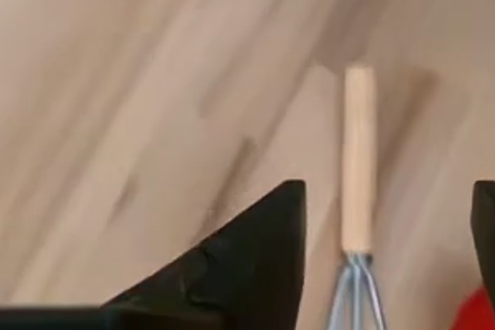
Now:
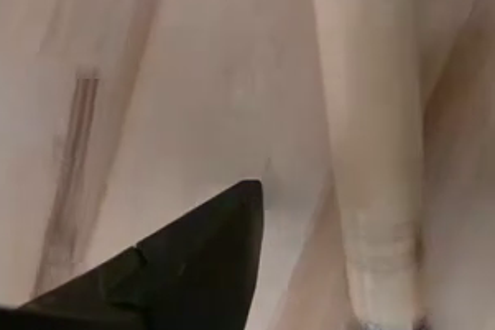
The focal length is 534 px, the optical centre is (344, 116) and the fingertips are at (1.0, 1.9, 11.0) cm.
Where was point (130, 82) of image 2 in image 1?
[264, 145]
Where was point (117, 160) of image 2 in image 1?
[252, 175]
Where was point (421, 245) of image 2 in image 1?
[380, 215]
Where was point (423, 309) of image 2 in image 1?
[373, 245]
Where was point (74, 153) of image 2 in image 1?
[233, 173]
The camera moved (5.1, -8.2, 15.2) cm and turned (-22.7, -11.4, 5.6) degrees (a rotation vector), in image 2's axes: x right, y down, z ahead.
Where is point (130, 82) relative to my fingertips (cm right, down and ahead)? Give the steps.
Match in image 1: (264, 145)
Lens distortion: small
Corrected for the turn = (264, 145) rotated by (22.7, 11.4, -5.6) degrees = (363, -71)
Shift in x = 363 - 130 = 233 px
Pixels from centre = 363 - 344 = 19 px
Depth = (focal length × move right - pixels from centre × move ahead) / shift = (534 × 5.1 - 19 × 15.2) / 233 = (2723.4 - 288.8) / 233 = 2434.6 / 233 = 10.4 cm
Right of the camera = (x - centre x) × depth / focal length = (130 - 344) × 10.4 / 534 = -4.2 cm
Down from the camera = (y - centre y) × depth / focal length = (82 - 116) × 10.4 / 534 = -0.7 cm
From the fingertips = (right, down, depth) - fingertips = (-4.2, -0.7, 10.4) - (1.0, 1.9, 11.0) = (-5.2, -2.6, -0.6) cm
Between the fingers? no
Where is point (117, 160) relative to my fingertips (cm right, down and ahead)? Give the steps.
Match in image 1: (252, 175)
Lens distortion: small
Corrected for the turn = (252, 175) rotated by (22.7, 11.4, -5.6) degrees = (355, -37)
Shift in x = 355 - 117 = 238 px
Pixels from centre = 355 - 344 = 11 px
Depth = (focal length × move right - pixels from centre × move ahead) / shift = (534 × 5.1 - 11 × 15.2) / 238 = (2723.4 - 167.2) / 238 = 2556.2 / 238 = 10.7 cm
Right of the camera = (x - centre x) × depth / focal length = (117 - 344) × 10.7 / 534 = -4.5 cm
Down from the camera = (y - centre y) × depth / focal length = (160 - 116) × 10.7 / 534 = 0.9 cm
From the fingertips = (right, down, depth) - fingertips = (-4.5, 0.9, 10.7) - (1.0, 1.9, 11.0) = (-5.5, -1.0, -0.3) cm
Between the fingers? no
